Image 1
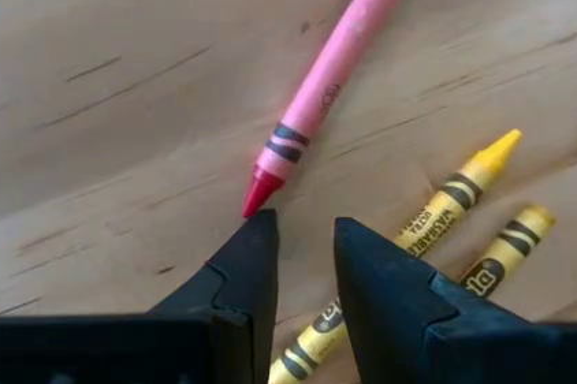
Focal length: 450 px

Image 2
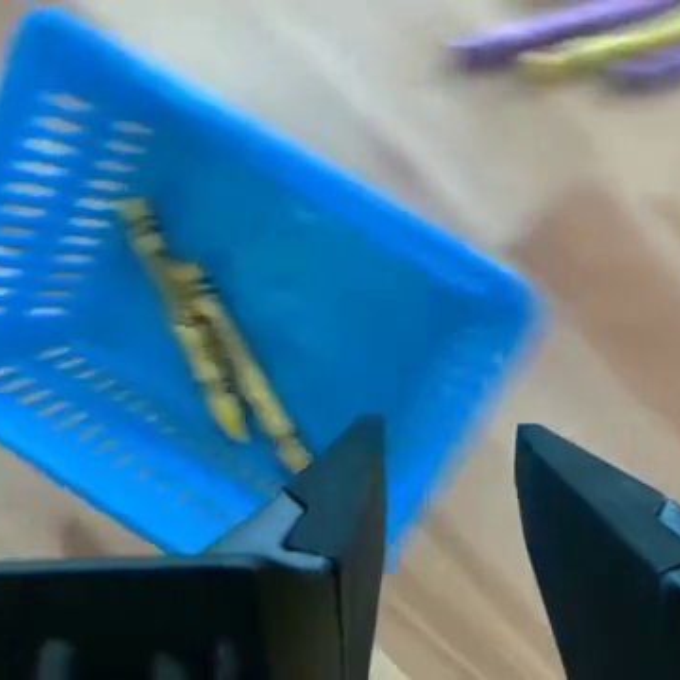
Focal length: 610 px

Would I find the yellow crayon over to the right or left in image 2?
Left

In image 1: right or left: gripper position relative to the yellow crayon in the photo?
Left

